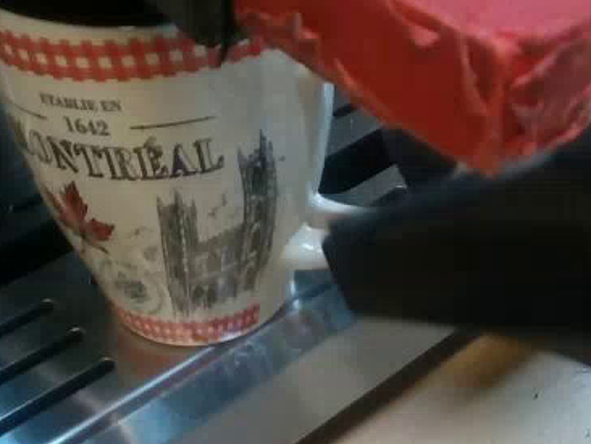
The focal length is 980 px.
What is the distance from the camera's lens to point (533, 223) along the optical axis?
0.174 m

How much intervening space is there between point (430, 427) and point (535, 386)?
0.038 meters

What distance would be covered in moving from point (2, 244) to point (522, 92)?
221mm

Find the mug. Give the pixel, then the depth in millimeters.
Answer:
(160, 188), 210 millimeters

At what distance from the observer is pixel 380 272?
210 mm

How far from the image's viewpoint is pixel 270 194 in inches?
8.87

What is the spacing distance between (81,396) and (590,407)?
0.156 meters

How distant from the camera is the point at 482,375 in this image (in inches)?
12.36

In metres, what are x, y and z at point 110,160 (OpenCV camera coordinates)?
(-0.038, -0.013, 0.204)

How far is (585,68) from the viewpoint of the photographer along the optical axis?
0.106m

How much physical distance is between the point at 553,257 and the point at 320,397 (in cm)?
11.5

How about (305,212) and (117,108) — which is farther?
(305,212)

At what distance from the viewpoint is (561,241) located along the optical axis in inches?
6.71

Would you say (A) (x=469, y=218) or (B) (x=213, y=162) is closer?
(A) (x=469, y=218)

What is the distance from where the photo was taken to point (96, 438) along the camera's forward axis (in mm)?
234

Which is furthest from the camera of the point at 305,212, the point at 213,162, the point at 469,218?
the point at 305,212

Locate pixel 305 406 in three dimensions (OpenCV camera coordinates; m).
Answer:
(0.003, 0.051, 0.269)

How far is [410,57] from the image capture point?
0.108 m
